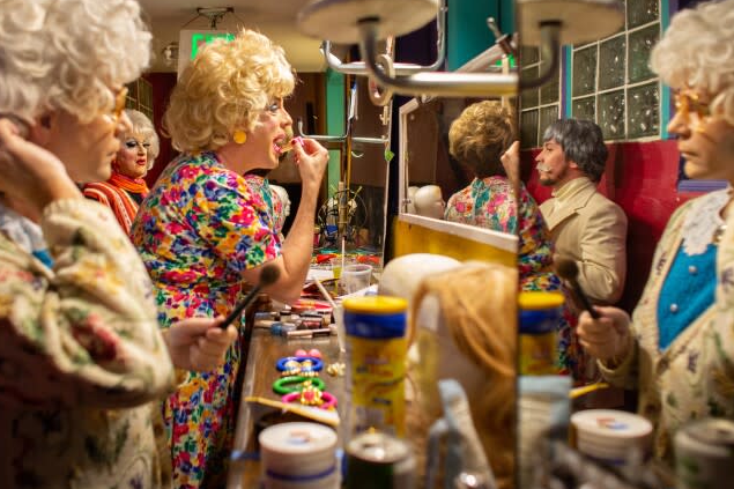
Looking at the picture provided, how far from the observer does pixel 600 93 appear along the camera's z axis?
0.73m

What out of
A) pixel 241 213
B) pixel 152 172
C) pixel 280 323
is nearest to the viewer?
pixel 241 213

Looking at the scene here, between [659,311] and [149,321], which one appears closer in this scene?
[659,311]

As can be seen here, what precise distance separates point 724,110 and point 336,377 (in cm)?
117

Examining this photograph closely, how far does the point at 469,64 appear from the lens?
144cm

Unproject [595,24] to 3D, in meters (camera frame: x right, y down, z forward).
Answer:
(0.23, -0.22, 0.63)

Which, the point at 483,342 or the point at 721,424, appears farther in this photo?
the point at 483,342

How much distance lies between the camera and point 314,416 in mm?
1157

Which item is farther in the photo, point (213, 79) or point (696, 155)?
point (213, 79)

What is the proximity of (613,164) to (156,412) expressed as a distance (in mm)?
793

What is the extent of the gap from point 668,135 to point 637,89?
0.08 metres

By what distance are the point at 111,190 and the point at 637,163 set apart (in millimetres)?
2657

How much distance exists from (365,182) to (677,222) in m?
2.77

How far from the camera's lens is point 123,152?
3.09 m

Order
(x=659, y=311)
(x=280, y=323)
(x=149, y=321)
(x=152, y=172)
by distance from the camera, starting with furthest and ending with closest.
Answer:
(x=152, y=172)
(x=280, y=323)
(x=149, y=321)
(x=659, y=311)

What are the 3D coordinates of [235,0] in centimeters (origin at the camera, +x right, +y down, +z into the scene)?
(-123, -228, 570)

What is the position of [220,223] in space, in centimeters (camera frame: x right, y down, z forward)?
(-37, -5, 155)

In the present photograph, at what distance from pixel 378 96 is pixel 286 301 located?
71 centimetres

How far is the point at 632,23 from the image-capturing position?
2.10 feet

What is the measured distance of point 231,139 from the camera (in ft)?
5.75

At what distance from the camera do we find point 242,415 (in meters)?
1.25

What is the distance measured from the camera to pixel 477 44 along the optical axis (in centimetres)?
177

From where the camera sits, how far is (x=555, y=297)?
26.5 inches
